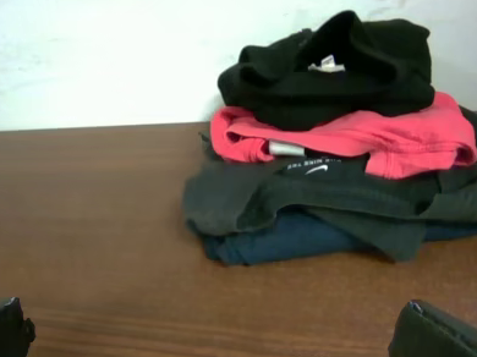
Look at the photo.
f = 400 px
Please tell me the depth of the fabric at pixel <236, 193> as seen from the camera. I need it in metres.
~0.334 metres

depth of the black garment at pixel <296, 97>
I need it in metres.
~0.340 metres

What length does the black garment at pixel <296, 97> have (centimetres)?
~21.4 centimetres

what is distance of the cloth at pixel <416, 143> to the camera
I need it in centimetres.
~31.1 centimetres

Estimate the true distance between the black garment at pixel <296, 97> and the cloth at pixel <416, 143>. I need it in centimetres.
~10.2 centimetres

